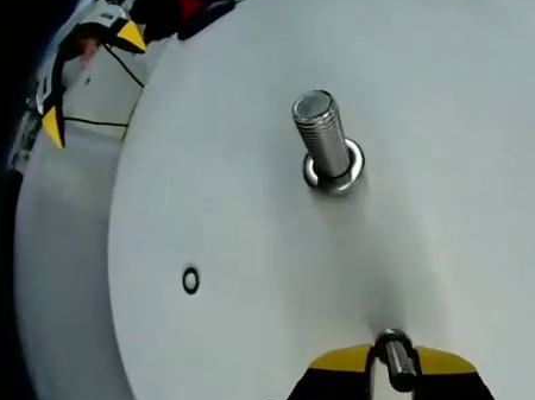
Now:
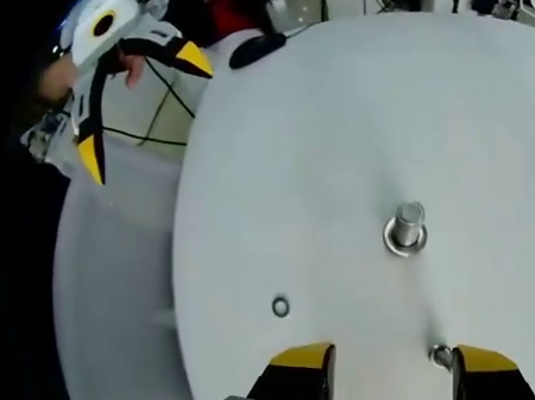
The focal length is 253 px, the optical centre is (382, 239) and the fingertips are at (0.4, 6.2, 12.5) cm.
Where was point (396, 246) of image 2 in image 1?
[320, 180]
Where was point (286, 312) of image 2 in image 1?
[196, 286]
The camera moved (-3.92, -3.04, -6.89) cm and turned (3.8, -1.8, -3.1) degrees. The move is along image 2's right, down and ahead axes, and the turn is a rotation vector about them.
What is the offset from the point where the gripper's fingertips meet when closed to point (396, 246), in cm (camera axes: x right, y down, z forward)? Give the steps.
Same point in image 1: (320, 180)
Lens distortion: small
Corrected for the turn = (320, 180) rotated by (-3.8, 1.8, 3.1) degrees = (332, 195)
Disparity in x = 332 - 396 = -64 px
Pixels from centre = 332 - 382 = -50 px
Depth = (focal length × move right - pixels from centre × move ahead) / disparity = (253 × (-3.92) - (-50) × (-6.89)) / (-64) = (-991.76 - 344.5) / (-64) = -1336.26 / (-64) = 20.9 cm
Right of the camera = (x - centre x) × depth / focal length = (396 - 382) × 20.9 / 253 = 1.2 cm
Down from the camera = (y - centre y) × depth / focal length = (246 - 239) × 20.9 / 253 = 0.6 cm
From the fingertips = (right, down, depth) - fingertips = (1.2, 0.6, 20.9) - (0.4, 6.2, 12.5) = (0.8, -5.6, 8.4) cm
Between the fingers? no
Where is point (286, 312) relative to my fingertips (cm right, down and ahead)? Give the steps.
Same point in image 1: (196, 286)
Lens distortion: too large to triangulate
Estimated depth ≈ 20.8 cm
Right of the camera ≈ -8.6 cm
Down from the camera ≈ 6.5 cm
From the fingertips = (right, down, depth) - fingertips = (-8.6, 6.5, 20.8) - (0.4, 6.2, 12.5) = (-9.0, 0.3, 8.3) cm
Between the fingers? no
